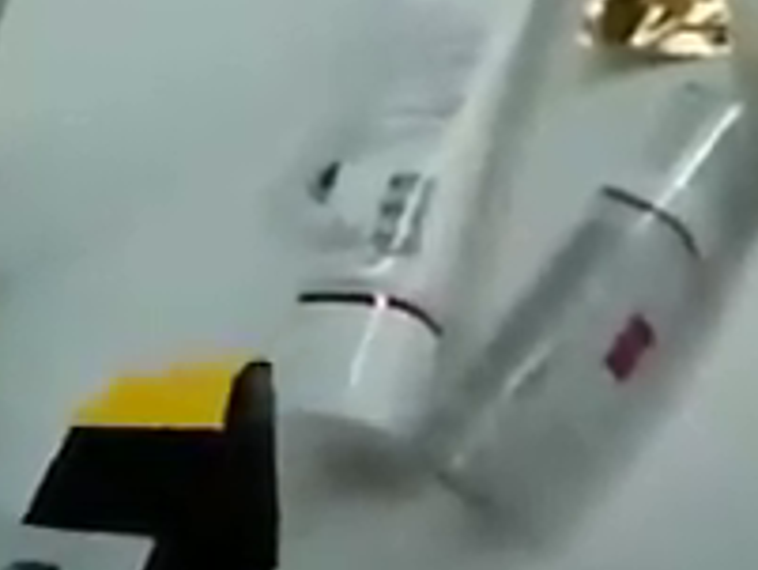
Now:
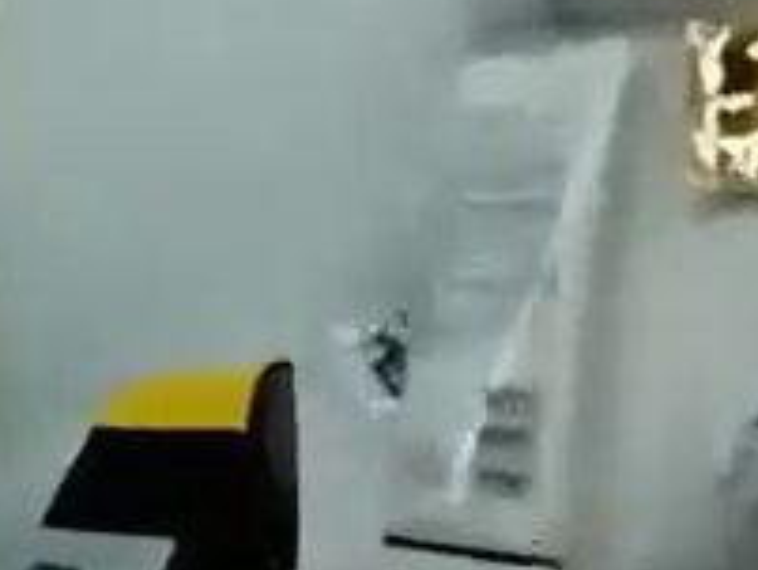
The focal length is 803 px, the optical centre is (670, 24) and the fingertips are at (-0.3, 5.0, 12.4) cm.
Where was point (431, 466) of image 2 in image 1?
[340, 236]
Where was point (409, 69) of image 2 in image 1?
out of view
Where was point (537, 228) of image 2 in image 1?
[456, 72]
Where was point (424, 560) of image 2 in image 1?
[326, 311]
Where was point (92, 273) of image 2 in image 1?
[96, 174]
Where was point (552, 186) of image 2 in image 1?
[472, 46]
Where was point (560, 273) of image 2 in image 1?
[470, 109]
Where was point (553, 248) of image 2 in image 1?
[466, 88]
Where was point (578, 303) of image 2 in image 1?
[485, 142]
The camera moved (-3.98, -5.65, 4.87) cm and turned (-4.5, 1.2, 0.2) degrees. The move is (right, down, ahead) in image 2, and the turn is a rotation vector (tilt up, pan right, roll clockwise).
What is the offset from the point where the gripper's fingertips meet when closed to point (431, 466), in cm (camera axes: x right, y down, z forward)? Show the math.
In image 1: (340, 236)
Lens distortion: too large to triangulate
Estimated depth: about 15.4 cm
Right of the camera: about -5.3 cm
Down from the camera: about 9.9 cm
Offset = (right, down, depth) - fingertips = (-5.3, 9.9, 15.4) - (-0.3, 5.0, 12.4) = (-5.0, 4.9, 3.0) cm
Between the fingers? no
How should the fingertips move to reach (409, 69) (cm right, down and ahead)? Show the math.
In image 1: out of view, so can't triangulate
Estimated depth: about 27.9 cm
Right of the camera: about -9.5 cm
Down from the camera: about 1.6 cm
Offset = (right, down, depth) - fingertips = (-9.5, 1.6, 27.9) - (-0.3, 5.0, 12.4) = (-9.2, -3.4, 15.5) cm
Between the fingers? no
